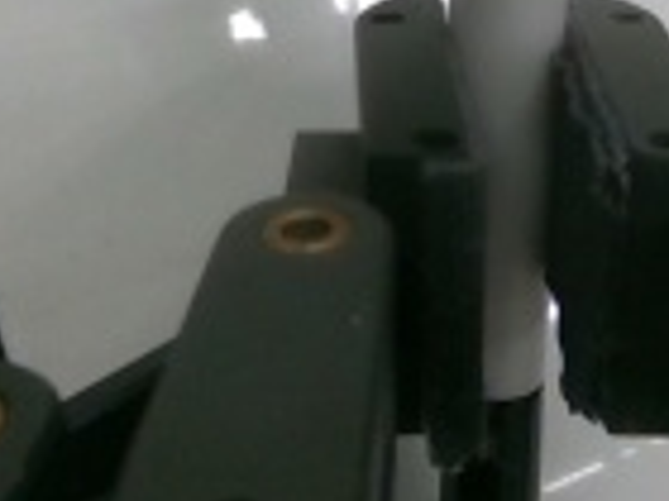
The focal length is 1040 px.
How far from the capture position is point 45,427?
0.066m

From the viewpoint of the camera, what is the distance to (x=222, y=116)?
117mm

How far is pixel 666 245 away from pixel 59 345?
0.064m

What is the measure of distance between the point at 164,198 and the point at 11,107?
0.060 ft

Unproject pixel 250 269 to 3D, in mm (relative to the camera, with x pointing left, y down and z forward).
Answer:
(6, 1, 76)

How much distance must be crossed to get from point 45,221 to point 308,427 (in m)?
0.059

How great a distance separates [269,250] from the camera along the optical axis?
0.257 ft

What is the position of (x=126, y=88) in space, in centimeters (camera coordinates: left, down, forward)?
(2.2, -1.8, 11.4)

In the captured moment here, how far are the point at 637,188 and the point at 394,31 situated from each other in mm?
34

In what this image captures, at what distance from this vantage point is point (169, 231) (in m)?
0.116

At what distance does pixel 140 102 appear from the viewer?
0.114 metres

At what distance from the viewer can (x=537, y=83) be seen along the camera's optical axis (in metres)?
0.100

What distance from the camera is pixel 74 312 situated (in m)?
0.113

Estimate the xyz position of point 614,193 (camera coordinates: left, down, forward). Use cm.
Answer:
(-2.4, -0.5, 8.5)

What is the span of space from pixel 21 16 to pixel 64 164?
0.63 inches

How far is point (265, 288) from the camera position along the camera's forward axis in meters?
0.074

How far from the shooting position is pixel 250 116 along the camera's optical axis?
4.65 inches
